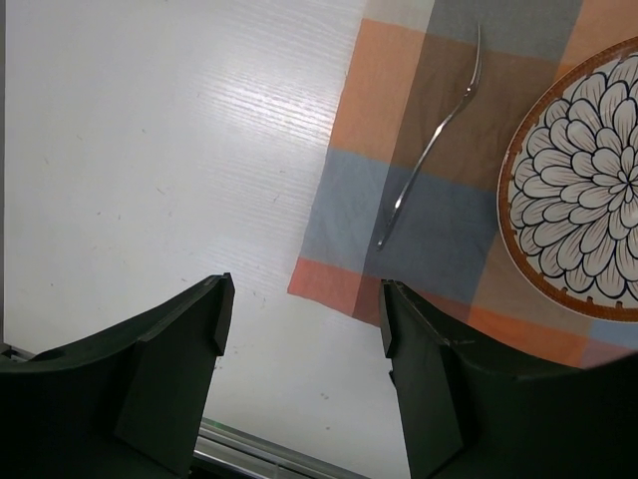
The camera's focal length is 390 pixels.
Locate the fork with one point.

column 429, row 149

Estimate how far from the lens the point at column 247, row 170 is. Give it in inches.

14.1

